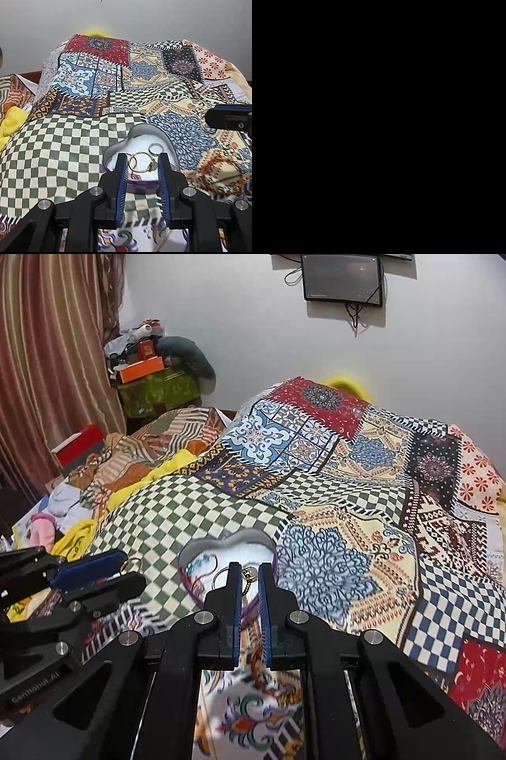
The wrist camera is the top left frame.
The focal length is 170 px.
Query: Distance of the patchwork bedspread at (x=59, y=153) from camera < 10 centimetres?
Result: Nope
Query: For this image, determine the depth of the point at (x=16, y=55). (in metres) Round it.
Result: 1.22 metres from the camera.
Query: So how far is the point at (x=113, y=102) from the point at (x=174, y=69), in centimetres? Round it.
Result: The distance is about 36 centimetres.
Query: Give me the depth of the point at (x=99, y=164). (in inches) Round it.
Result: Somewhere near 10 inches.
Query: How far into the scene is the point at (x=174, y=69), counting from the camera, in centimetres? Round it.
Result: Roughly 63 centimetres from the viewpoint.
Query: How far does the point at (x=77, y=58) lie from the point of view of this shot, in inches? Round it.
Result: That's 20 inches.
